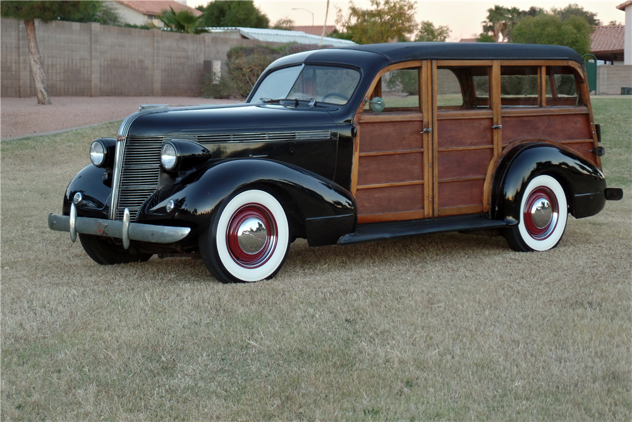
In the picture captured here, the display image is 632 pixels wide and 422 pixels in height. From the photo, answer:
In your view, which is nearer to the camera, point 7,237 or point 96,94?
point 7,237

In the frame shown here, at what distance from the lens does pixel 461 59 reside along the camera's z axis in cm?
552

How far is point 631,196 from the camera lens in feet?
29.6

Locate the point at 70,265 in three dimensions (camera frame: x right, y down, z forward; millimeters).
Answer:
(-1936, 429, 5148)

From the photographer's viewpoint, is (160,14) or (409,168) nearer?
(409,168)

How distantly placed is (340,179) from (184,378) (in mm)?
2448

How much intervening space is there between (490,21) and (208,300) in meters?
49.8

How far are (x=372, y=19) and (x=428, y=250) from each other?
2888cm

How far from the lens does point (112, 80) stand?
2330cm

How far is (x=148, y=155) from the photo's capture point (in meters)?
4.66

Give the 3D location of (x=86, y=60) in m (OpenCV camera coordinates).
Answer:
(-7.82, -5.12, 22.23)

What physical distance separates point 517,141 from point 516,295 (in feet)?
6.61

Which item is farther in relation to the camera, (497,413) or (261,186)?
(261,186)

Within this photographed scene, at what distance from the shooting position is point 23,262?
5.25 metres

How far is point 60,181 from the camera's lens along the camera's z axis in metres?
10.4

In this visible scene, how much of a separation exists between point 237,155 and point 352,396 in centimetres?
238

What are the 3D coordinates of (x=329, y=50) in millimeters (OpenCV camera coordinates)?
(115, -1355, 5535)

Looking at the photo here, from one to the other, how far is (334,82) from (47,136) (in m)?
10.6

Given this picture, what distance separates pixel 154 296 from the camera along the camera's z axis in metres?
4.14

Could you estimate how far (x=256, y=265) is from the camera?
4578mm

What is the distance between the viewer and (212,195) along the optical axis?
4.31 meters

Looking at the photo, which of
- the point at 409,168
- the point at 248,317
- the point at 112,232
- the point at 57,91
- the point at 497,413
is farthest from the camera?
the point at 57,91

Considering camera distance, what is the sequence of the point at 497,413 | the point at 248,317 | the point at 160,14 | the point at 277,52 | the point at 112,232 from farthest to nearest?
1. the point at 160,14
2. the point at 277,52
3. the point at 112,232
4. the point at 248,317
5. the point at 497,413
